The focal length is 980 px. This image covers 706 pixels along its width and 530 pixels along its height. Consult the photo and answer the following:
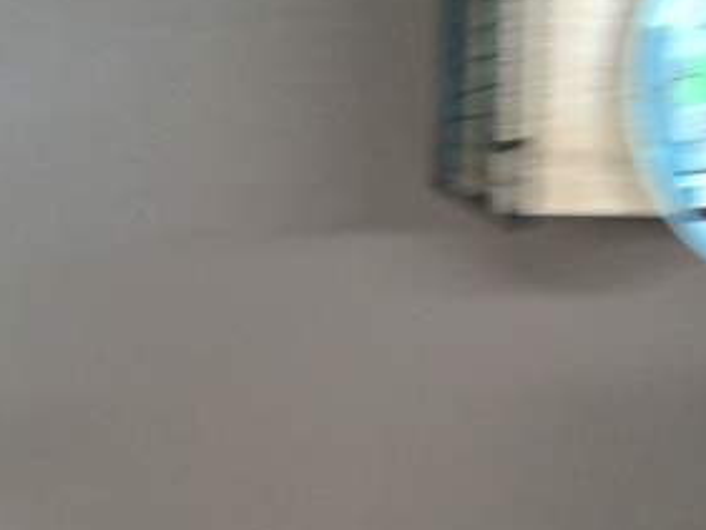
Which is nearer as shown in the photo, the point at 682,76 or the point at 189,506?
the point at 682,76

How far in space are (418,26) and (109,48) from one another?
7.09 inches

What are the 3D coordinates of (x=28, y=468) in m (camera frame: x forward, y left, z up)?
(0.609, 0.204, -0.129)

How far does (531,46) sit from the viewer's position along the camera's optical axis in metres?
0.422

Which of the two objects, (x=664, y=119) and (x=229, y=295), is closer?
(x=664, y=119)

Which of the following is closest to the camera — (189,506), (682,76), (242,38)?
(682,76)

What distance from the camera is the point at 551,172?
0.428 metres

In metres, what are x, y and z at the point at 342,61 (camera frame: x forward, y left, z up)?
(0.575, 0.006, 0.118)

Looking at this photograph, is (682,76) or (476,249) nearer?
(682,76)

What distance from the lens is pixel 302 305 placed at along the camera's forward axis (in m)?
0.595

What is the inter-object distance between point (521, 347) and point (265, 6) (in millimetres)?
255

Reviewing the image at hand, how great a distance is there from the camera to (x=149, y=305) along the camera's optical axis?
1.952 ft

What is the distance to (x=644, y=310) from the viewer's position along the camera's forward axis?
0.595 metres

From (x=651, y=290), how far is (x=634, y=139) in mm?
191

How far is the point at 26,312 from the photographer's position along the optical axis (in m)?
0.595

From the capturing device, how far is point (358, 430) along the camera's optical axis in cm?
60.6

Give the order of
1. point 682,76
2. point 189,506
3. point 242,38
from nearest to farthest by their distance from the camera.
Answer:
point 682,76
point 242,38
point 189,506

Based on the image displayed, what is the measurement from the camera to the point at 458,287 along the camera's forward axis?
593 mm

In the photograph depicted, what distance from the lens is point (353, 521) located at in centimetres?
61.4

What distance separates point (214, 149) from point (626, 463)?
0.321 m

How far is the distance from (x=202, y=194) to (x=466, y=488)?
246 millimetres

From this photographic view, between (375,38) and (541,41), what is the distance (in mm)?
170

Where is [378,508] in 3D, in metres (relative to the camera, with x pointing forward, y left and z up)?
(0.613, -0.016, -0.155)
